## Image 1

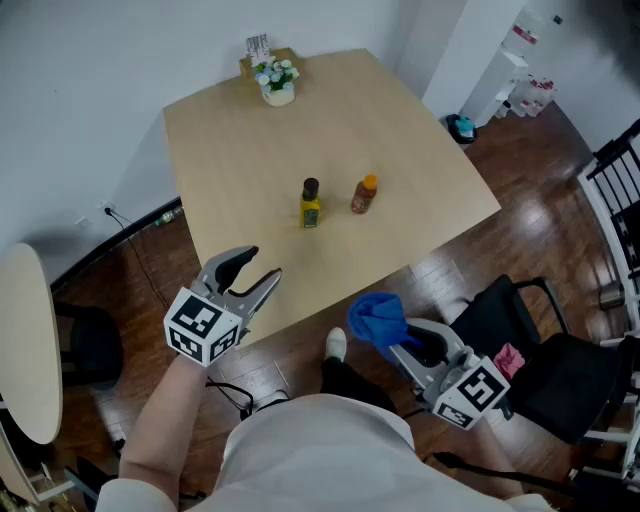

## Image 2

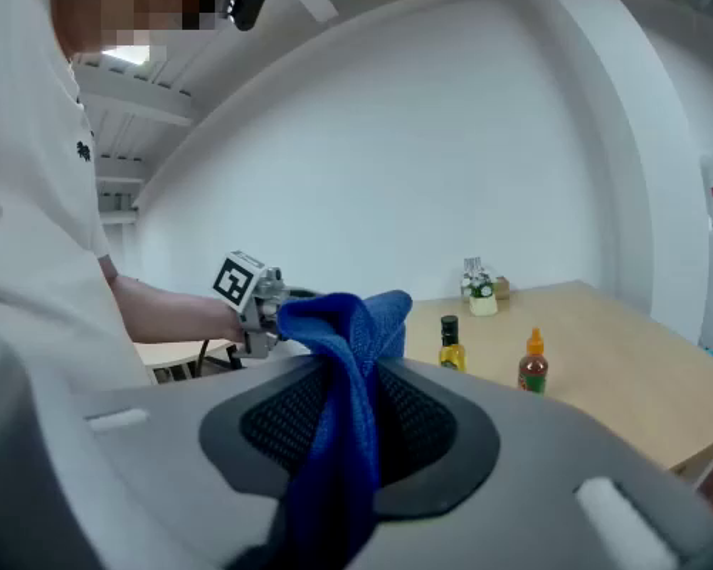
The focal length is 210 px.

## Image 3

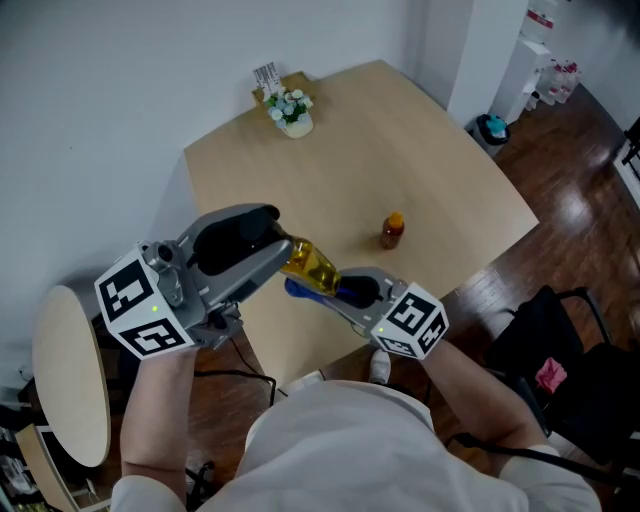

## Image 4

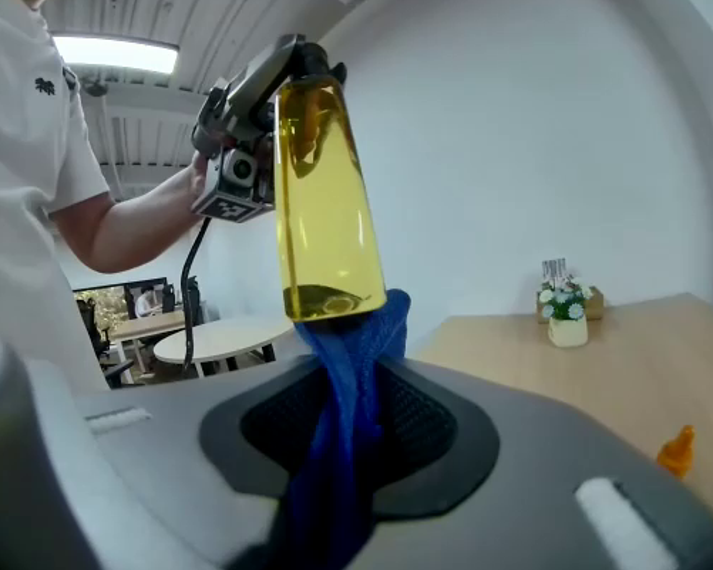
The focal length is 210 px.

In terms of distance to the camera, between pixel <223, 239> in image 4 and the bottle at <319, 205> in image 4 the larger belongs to pixel <223, 239> in image 4.
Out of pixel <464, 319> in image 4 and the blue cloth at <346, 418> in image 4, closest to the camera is the blue cloth at <346, 418> in image 4.
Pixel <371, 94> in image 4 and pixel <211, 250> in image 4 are 350 centimetres apart.
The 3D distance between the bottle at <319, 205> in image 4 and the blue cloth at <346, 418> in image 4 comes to 10 centimetres.
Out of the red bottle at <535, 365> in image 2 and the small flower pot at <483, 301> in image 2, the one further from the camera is the small flower pot.
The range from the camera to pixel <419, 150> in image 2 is 97 centimetres.
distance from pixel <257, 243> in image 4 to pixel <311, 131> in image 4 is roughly 215 centimetres
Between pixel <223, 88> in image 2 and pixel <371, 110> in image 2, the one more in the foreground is pixel <371, 110> in image 2.
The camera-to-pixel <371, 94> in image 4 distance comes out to 88 centimetres.
